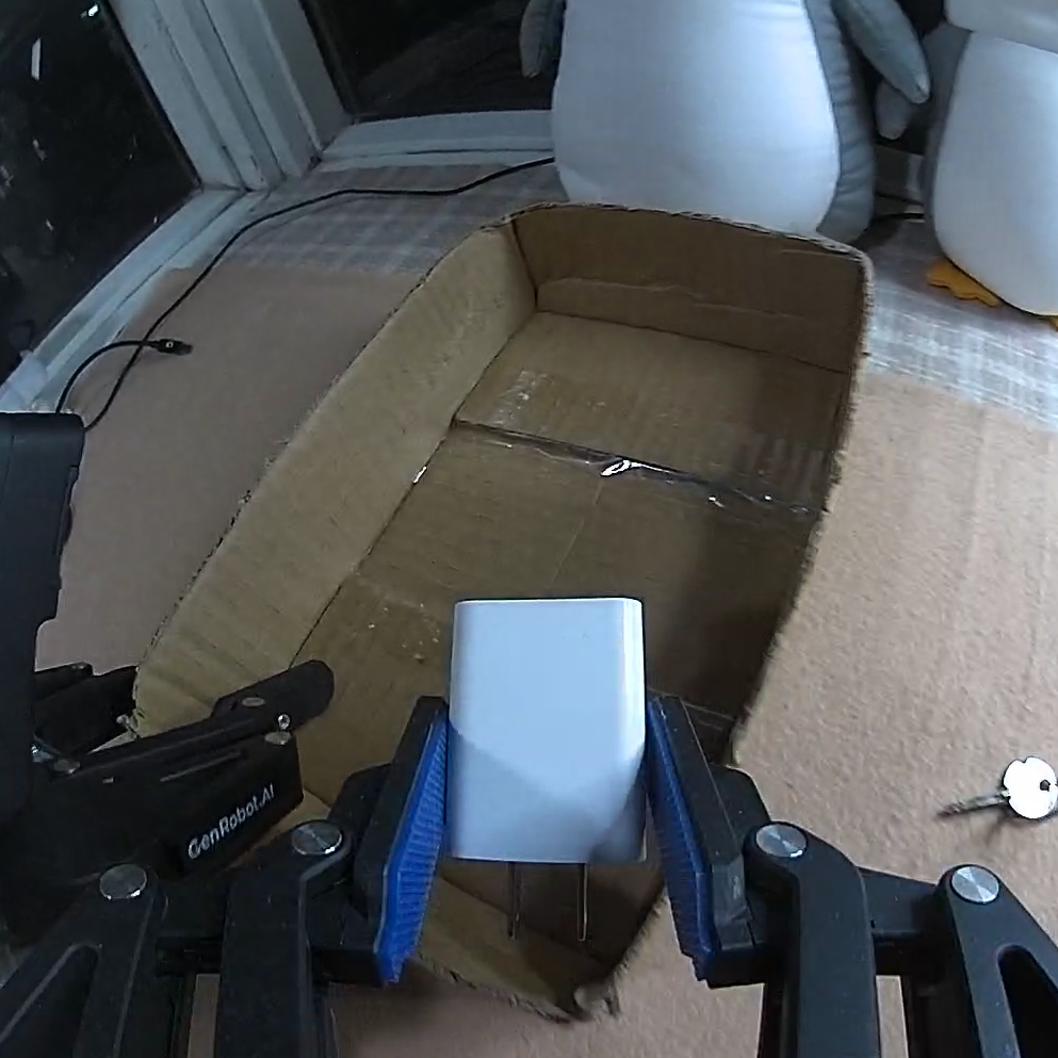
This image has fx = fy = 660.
Query: Which side of the white wall charger at 546,678 needs a block so the key at 1031,788 can't slide sideways into it, left or right, from the camera's view?
Result: Right.
Query: When the white wall charger at 546,678 is spotted after the key at 1031,788 during a straight side-to-side glance across the photo, toward which side, left or right, is the glance moving?
Result: Left.
